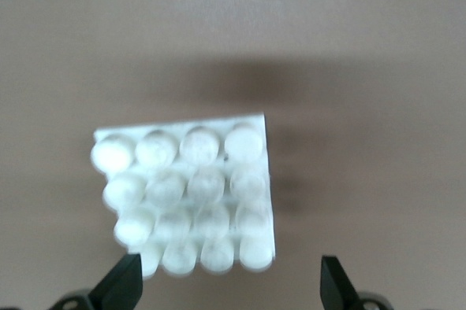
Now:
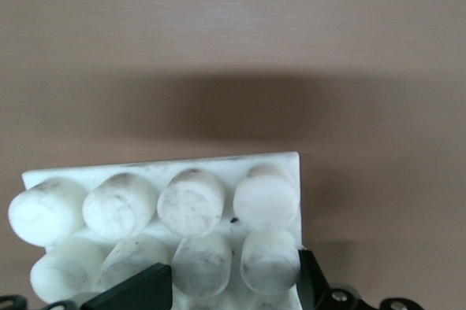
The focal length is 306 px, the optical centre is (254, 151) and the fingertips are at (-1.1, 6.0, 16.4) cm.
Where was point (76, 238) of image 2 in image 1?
[131, 169]
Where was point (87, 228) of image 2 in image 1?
[138, 163]
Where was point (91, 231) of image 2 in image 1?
[141, 164]
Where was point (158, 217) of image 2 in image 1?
[180, 154]
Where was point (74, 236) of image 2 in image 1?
[130, 168]
